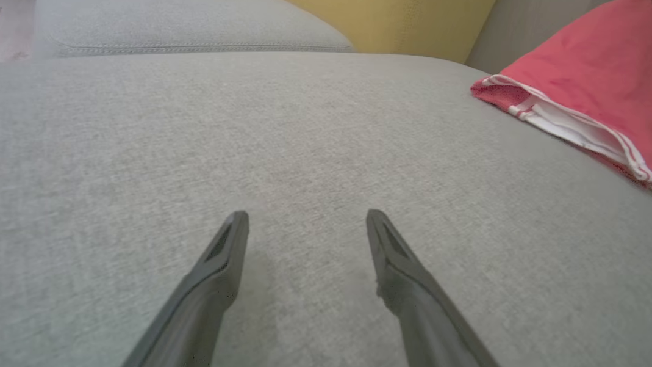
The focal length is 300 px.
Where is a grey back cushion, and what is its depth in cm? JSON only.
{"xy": [117, 7], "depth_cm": 43.1}
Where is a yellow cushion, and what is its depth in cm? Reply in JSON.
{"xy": [407, 7], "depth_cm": 58.9}
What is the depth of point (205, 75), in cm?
22.3
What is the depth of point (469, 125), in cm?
24.2
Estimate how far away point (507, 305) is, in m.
0.12
